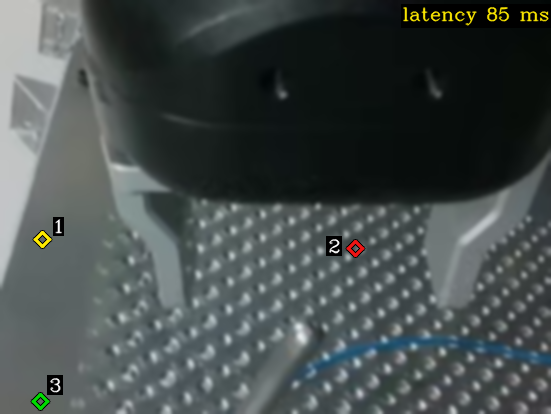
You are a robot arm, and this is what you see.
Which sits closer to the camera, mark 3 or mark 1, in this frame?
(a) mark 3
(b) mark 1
(a)
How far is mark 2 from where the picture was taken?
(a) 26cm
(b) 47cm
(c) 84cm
(b)
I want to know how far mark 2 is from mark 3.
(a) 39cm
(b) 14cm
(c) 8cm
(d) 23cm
(d)
